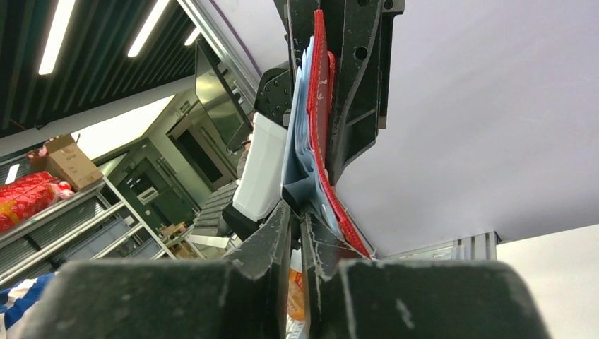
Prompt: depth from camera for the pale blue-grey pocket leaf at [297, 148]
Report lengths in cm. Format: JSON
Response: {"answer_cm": 14.0}

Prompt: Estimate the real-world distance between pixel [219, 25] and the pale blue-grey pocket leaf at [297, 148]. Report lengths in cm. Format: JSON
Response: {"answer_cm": 68.5}

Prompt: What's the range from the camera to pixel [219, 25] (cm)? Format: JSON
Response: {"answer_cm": 71.2}

